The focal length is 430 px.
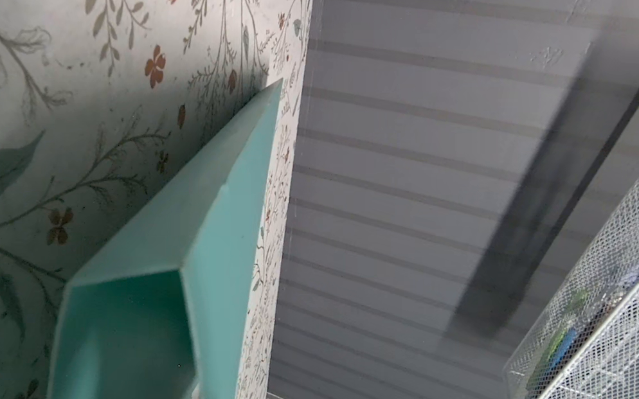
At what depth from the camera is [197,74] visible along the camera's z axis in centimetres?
22.6

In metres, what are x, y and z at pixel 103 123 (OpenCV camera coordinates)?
(-0.080, -0.027, 0.148)

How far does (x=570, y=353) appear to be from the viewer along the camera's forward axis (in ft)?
1.853

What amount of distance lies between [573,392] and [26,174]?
647mm

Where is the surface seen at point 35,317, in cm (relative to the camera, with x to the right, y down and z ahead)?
(-9.8, 3.9, 13.1)

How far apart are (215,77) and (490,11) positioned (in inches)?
14.14

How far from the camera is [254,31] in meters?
0.303

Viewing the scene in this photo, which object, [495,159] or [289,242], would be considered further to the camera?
[289,242]

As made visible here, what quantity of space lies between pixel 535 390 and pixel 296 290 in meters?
0.355

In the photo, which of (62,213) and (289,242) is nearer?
(62,213)

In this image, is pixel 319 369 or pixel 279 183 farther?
pixel 319 369

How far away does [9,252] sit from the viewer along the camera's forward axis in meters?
0.114

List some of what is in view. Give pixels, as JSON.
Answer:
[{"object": "folder", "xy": [127, 359]}]

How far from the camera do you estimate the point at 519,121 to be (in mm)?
561

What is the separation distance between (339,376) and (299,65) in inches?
24.50

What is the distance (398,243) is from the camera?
2.245 feet

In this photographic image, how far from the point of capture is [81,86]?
0.436 feet

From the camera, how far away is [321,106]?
59.2cm
